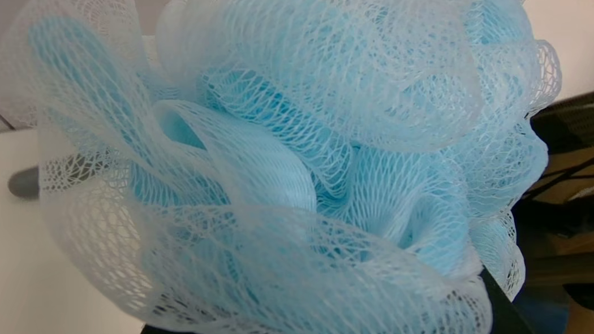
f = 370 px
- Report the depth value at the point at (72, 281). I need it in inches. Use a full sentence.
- The estimated depth of the point at (72, 281) from the camera is 12.0 inches.
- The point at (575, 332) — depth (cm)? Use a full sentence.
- The point at (575, 332) has a depth from the camera of 122.5 centimeters.
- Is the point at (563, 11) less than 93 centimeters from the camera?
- yes
